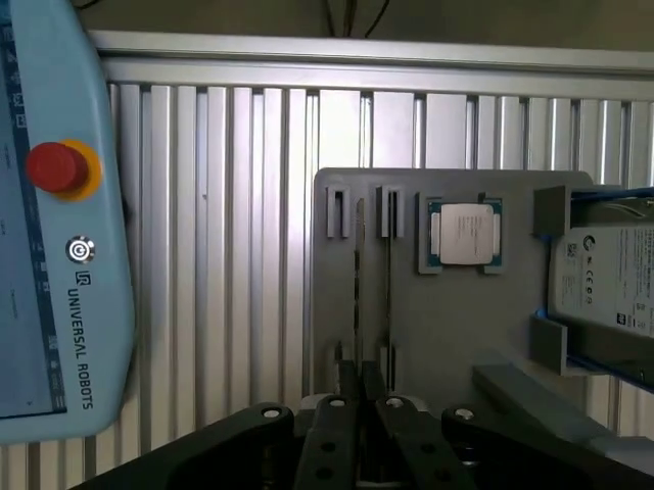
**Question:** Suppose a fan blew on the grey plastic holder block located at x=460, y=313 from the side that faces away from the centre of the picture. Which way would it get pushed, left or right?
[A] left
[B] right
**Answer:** [A]

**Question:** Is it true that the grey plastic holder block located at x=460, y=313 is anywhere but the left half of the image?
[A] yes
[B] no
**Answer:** [A]

